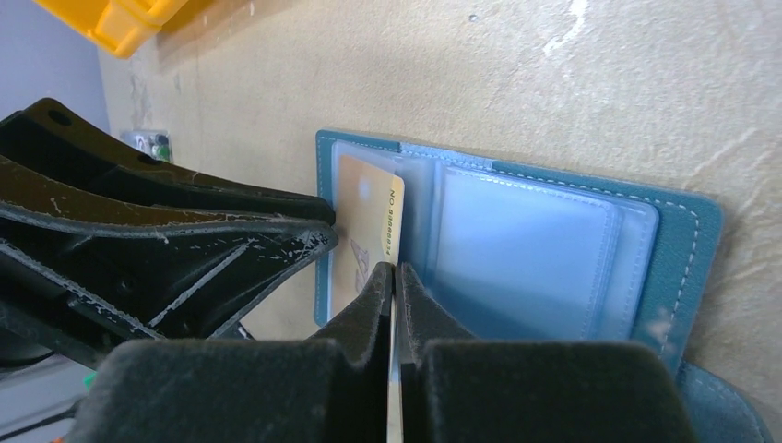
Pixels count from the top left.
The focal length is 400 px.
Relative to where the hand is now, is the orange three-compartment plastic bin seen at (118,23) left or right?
left
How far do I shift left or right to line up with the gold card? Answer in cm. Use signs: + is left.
+1.0
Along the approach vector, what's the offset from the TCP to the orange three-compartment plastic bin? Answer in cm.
21.1
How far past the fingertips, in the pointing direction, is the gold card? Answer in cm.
3.0
